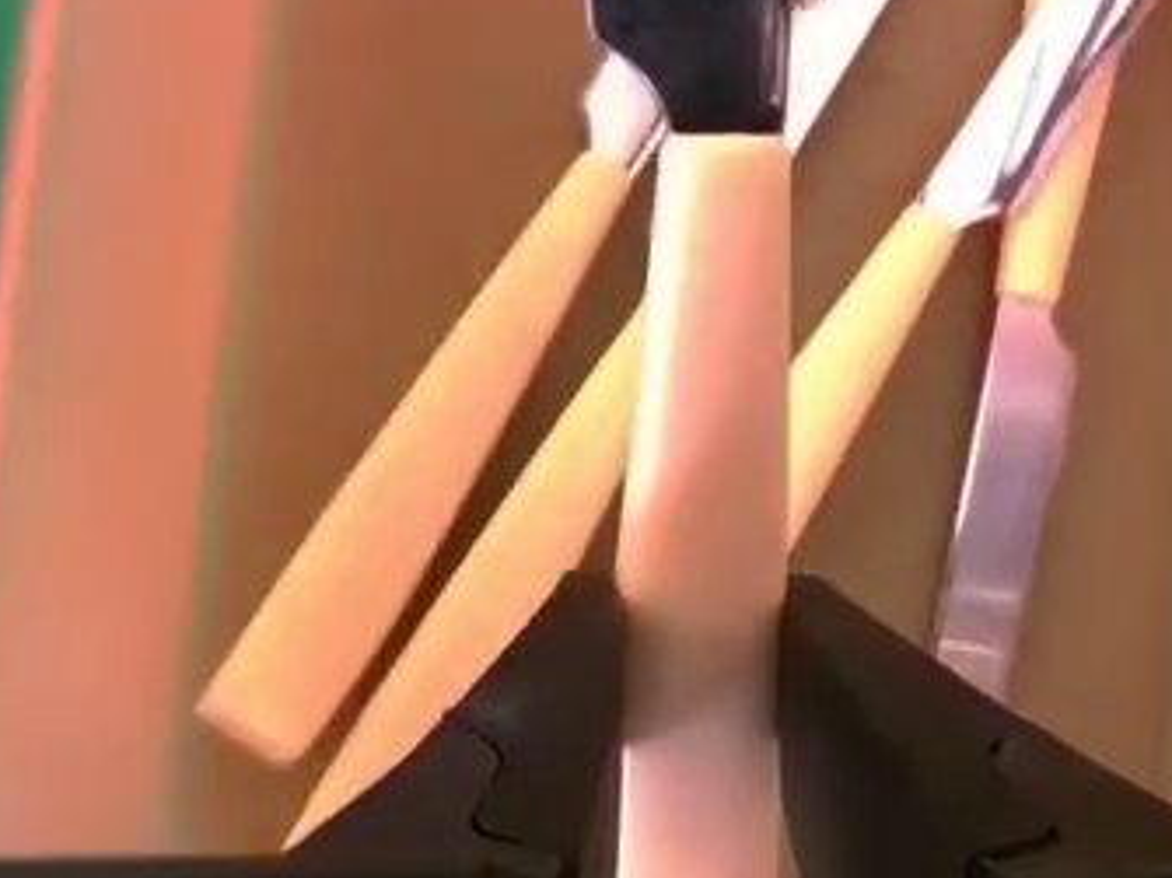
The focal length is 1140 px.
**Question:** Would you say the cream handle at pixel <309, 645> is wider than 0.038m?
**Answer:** No.

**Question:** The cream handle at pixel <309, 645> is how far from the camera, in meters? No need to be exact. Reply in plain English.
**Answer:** The range from the camera to the cream handle at pixel <309, 645> is 0.18m.

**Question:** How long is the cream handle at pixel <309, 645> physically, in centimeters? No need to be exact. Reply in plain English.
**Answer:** In real life, the cream handle at pixel <309, 645> is about 11cm long.

